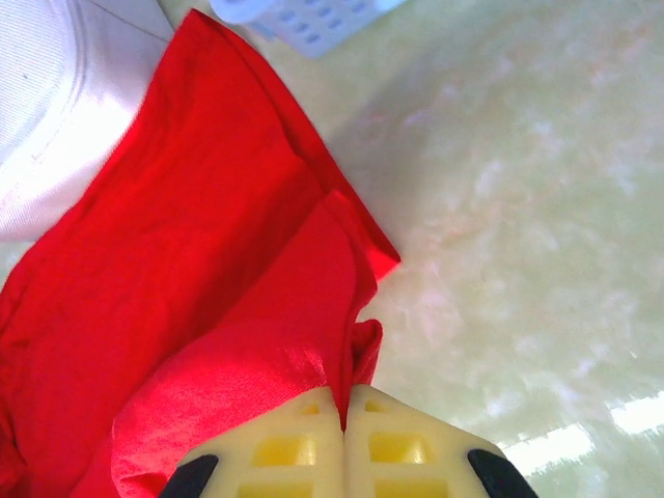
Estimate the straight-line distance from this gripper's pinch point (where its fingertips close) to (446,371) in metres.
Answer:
0.157

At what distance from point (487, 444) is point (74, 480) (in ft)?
1.411

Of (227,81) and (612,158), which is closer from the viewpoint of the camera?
(612,158)

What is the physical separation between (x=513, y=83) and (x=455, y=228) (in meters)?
0.082

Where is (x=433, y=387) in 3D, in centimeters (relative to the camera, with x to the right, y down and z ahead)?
(5.7, 8.1, 23.6)

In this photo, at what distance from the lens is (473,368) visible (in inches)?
8.90

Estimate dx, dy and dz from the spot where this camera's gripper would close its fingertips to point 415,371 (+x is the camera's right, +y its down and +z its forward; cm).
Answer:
(4.6, 3.6, 14.7)

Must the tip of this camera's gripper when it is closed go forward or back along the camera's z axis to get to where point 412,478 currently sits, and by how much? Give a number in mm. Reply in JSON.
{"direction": "back", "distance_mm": 35}

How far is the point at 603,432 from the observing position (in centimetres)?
20.3

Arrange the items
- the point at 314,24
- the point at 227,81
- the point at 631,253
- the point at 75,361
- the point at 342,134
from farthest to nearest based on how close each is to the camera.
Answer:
the point at 75,361, the point at 227,81, the point at 342,134, the point at 314,24, the point at 631,253

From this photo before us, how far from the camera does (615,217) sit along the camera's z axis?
196 millimetres

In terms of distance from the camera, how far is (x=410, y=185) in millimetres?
235

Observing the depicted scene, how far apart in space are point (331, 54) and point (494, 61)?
0.097 meters

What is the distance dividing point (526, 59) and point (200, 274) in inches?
9.59

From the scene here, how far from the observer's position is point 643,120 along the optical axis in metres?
0.190

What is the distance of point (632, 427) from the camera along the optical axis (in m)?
0.198

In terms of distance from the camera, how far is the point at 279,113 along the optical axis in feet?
0.861

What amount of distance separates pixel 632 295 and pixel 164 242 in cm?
29.6

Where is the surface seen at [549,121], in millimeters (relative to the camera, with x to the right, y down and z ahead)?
(110, -66, 205)

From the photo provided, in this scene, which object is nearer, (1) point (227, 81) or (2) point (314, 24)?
(2) point (314, 24)

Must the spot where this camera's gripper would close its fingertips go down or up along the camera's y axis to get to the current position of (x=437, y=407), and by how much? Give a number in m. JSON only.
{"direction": "down", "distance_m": 0.056}

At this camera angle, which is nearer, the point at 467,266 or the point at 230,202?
the point at 467,266

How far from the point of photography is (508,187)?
215mm

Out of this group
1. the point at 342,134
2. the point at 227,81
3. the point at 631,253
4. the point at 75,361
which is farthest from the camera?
the point at 75,361

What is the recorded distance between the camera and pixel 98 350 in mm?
340

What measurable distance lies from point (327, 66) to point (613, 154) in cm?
16.6

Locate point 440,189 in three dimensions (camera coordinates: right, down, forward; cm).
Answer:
(6.0, -3.4, 22.9)
